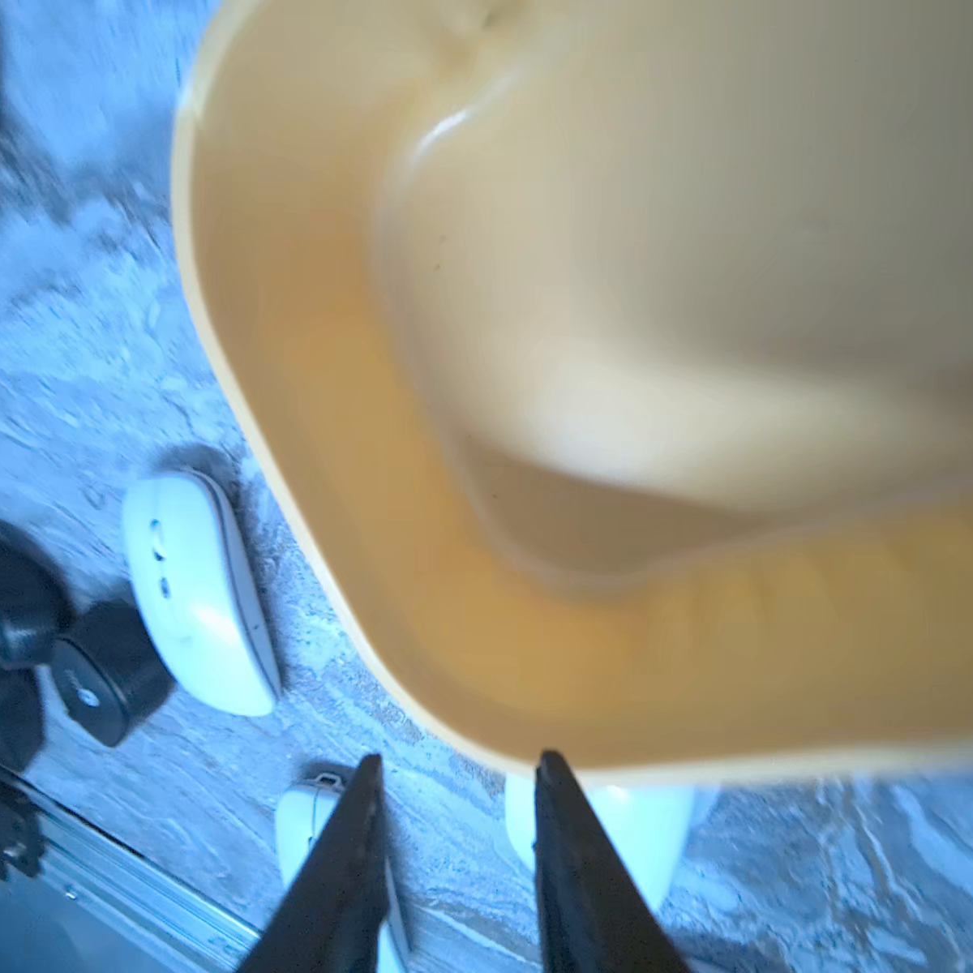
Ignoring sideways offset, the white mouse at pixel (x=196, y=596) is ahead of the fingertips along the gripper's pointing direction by 0.114 metres.
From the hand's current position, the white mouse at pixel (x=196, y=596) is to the left.
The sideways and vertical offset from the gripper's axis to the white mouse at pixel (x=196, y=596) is 0.112 metres left and 0.052 metres down.
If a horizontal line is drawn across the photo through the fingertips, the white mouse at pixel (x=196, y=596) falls above it.
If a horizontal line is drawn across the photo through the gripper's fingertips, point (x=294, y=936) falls below it.
